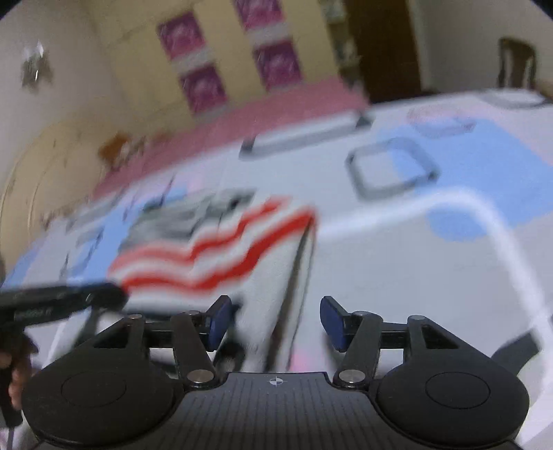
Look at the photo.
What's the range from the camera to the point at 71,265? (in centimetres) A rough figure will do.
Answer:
39 centimeters
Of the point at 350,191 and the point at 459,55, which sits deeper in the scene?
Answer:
The point at 459,55
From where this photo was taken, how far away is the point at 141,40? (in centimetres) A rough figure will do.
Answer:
163 centimeters
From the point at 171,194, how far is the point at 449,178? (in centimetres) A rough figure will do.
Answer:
45 centimeters
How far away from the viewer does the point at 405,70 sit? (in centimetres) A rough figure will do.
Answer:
227 centimeters
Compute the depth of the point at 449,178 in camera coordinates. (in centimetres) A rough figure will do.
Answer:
26 centimeters
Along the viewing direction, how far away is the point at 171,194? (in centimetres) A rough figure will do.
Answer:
45 centimeters
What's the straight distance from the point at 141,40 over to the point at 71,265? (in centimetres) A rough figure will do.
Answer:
245 centimeters
